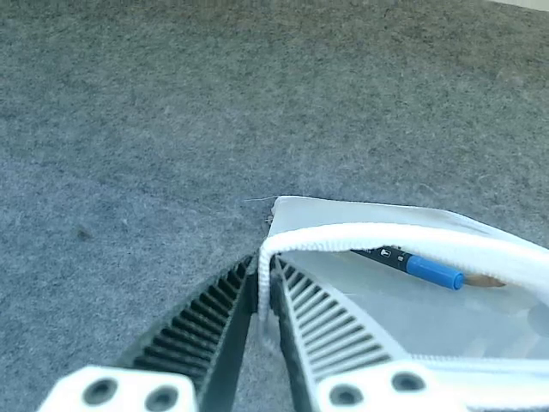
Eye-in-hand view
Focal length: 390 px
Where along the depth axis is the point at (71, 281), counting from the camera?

That's 26.6 cm.

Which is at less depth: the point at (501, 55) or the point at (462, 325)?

The point at (462, 325) is closer.

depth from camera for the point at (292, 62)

Depth: 32.1 cm.

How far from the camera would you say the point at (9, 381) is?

24.7 cm or so.

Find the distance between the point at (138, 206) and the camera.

The point at (138, 206) sits about 28.2 cm away.

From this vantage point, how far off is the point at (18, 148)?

About 29.4 cm from the camera.

